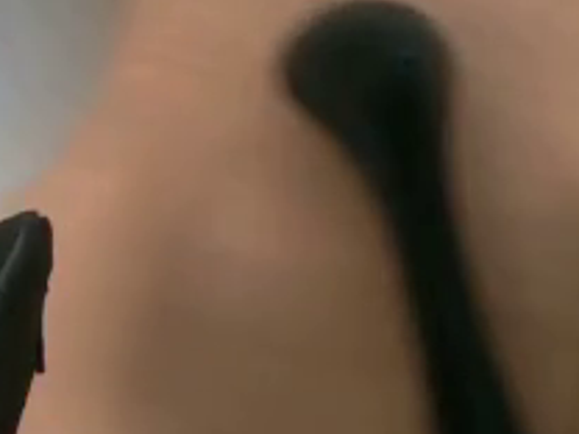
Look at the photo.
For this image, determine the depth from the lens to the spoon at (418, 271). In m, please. 0.215
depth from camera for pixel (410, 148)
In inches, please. 9.0
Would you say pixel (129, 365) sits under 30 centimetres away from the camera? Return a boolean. true
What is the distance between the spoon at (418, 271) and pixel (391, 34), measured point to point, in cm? 6.9
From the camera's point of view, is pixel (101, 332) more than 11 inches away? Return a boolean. false
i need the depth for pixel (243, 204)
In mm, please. 232
